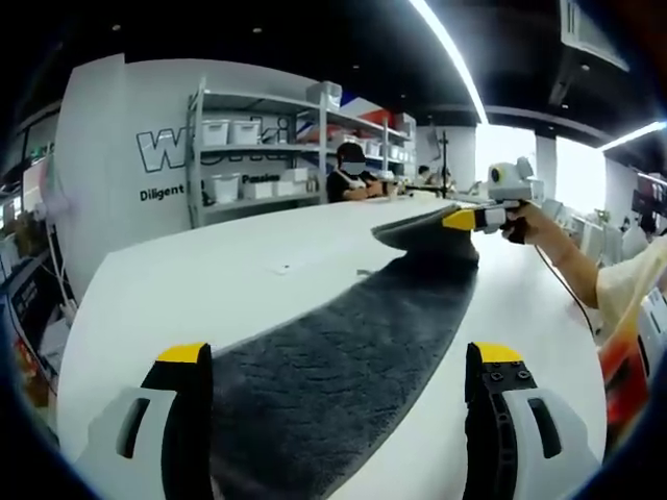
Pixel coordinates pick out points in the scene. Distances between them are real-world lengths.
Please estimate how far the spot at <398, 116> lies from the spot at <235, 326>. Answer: 225.4 in
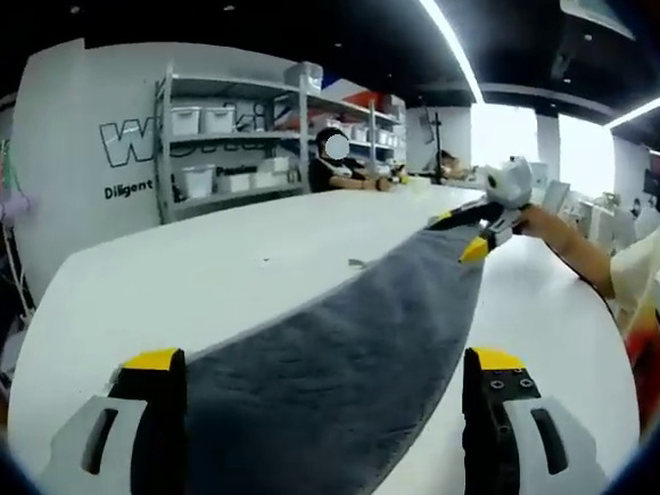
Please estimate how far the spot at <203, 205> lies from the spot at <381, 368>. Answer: 103.6 in
